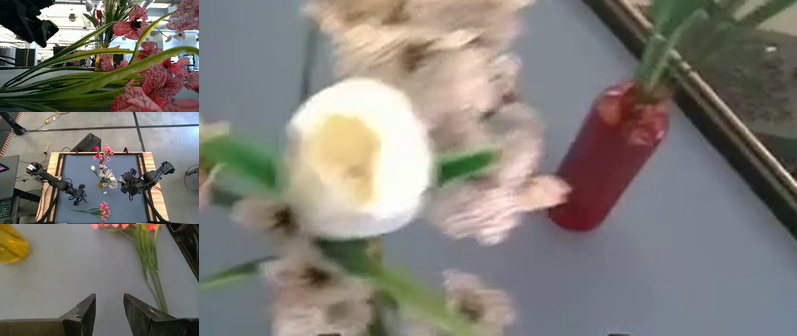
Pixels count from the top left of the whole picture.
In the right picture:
How wide is the red vase at pixel column 607, row 154 where the fingers would close on it?
4.8 centimeters.
Roughly how far is the red vase at pixel column 607, row 154 from the white bud at pixel column 355, row 154 in the actual scene?
32.3 centimeters.
depth check: the white bud at pixel column 355, row 154 vs the red vase at pixel column 607, row 154, which is farther
The red vase.
